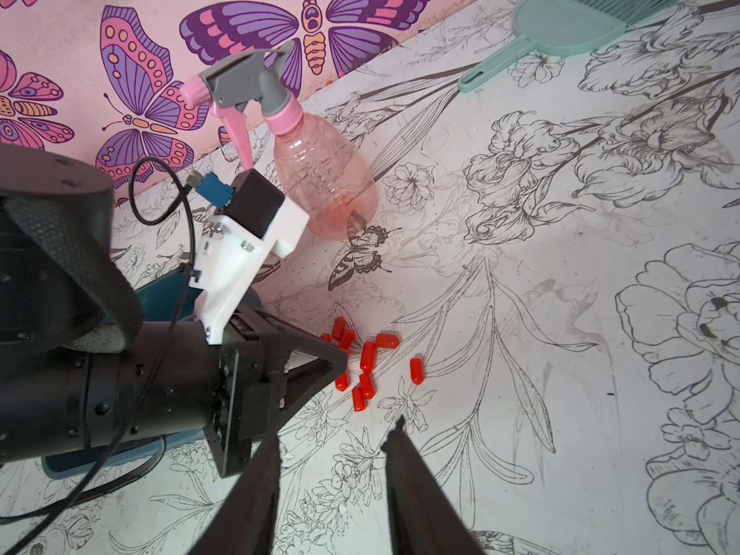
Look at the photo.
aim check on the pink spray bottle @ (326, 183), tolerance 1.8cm nope
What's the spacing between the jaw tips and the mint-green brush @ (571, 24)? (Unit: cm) 43.2
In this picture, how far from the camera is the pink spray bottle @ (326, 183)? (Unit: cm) 27.8
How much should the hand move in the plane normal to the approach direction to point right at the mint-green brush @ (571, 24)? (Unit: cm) right by 23.7, up by 15.6
